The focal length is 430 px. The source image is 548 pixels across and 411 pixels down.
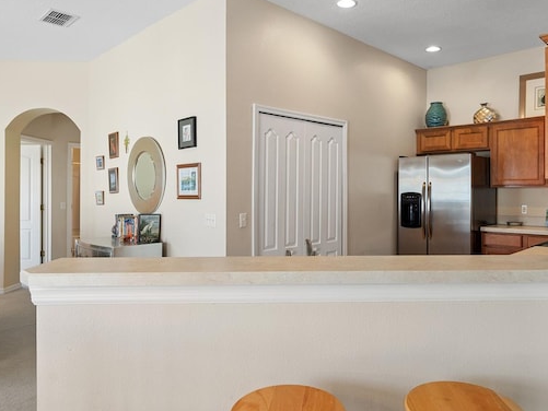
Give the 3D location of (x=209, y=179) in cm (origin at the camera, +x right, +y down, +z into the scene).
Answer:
(-51, -20, 344)

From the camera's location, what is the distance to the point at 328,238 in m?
4.09

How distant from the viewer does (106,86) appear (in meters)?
4.96

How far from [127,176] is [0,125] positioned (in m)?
2.19

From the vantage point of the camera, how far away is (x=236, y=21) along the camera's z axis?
10.9 feet

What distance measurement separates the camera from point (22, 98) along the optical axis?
5458 millimetres

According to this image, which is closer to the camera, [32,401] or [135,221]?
[32,401]

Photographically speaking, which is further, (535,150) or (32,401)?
(535,150)

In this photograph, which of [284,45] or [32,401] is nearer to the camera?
[32,401]

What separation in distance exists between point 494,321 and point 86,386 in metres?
1.31

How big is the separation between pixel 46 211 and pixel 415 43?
5571mm

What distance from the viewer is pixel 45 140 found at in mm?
6472

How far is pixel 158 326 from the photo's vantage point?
4.48 feet

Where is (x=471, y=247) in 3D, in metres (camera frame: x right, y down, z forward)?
(2.05, 0.44, 4.29)

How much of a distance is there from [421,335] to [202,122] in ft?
8.65

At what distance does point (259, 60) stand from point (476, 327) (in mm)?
2778

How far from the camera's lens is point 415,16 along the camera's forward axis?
375 centimetres

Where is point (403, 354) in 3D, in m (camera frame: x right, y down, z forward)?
(0.41, 0.48, 1.34)

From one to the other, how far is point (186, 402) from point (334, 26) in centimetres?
362

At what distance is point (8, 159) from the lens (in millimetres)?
5552

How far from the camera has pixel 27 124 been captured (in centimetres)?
594

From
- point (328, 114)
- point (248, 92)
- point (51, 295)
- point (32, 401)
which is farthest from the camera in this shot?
point (328, 114)

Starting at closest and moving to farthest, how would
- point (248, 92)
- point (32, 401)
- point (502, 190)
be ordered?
point (32, 401) < point (248, 92) < point (502, 190)
